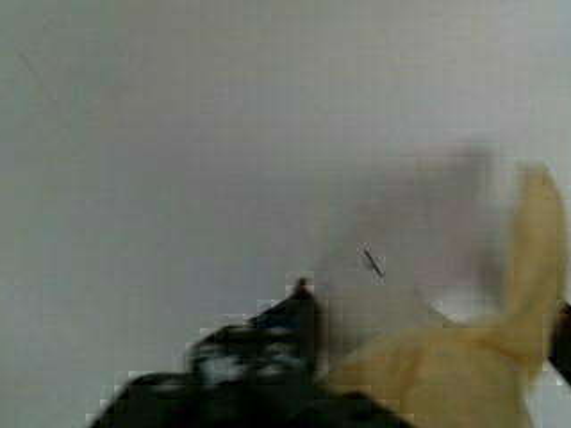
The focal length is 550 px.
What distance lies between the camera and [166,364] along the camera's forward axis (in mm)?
160

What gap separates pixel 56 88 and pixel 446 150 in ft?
0.374

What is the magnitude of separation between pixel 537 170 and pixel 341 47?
0.220 feet

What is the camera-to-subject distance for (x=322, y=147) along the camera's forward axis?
0.531ft

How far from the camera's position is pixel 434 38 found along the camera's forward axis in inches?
6.16

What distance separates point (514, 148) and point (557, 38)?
33 mm

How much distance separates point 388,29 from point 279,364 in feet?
0.333

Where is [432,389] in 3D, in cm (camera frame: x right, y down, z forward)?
(3.7, 4.4, 13.8)

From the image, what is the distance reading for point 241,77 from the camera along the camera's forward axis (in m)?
0.160

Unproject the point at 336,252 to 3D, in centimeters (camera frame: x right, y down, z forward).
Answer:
(1.5, 1.2, 16.5)

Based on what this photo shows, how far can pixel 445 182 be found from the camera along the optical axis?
0.163 meters

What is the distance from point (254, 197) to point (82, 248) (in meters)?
0.052

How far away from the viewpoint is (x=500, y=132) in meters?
0.158

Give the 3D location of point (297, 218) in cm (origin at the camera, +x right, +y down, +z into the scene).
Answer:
(0.4, 0.1, 16.4)

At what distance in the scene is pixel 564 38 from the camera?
0.497ft

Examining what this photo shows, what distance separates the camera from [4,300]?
0.539ft

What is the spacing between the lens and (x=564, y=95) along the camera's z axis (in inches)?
6.03

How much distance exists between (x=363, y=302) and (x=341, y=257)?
1.5 centimetres
